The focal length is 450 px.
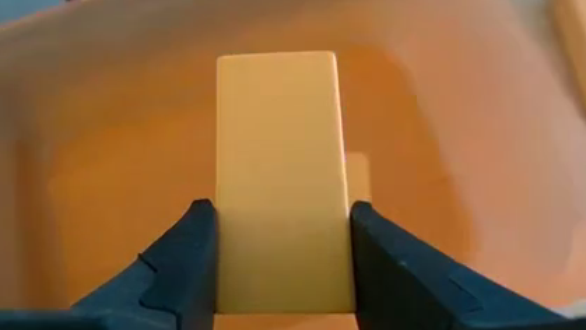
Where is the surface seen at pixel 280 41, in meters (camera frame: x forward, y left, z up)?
(0.207, 0.006, 0.057)

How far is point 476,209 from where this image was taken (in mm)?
191

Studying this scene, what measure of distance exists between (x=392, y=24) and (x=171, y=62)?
0.11m

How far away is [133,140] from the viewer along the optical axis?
8.05 inches

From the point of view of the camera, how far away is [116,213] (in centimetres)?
19.3

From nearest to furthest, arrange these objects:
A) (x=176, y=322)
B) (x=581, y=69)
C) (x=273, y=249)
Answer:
(x=176, y=322)
(x=273, y=249)
(x=581, y=69)

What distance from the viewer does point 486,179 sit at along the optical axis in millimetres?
196

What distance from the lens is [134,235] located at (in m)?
0.19

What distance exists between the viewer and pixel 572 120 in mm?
204

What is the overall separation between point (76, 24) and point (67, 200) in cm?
8.0

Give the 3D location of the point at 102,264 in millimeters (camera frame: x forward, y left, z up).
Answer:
(185, 81, -43)

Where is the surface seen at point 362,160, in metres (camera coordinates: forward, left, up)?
(0.195, -0.029, 0.002)

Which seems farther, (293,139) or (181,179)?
(181,179)

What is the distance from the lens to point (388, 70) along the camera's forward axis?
0.21m

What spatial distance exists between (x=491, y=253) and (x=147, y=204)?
14.2 centimetres

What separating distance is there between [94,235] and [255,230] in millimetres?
116

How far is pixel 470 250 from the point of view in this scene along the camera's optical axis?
0.610 ft

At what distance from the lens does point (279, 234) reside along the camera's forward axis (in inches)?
4.11

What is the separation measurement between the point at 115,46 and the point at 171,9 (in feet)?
0.10

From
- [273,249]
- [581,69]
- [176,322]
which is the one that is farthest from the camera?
[581,69]

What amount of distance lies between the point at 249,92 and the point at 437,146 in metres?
0.11

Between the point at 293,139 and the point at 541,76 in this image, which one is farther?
the point at 541,76

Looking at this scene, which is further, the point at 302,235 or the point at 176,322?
the point at 302,235
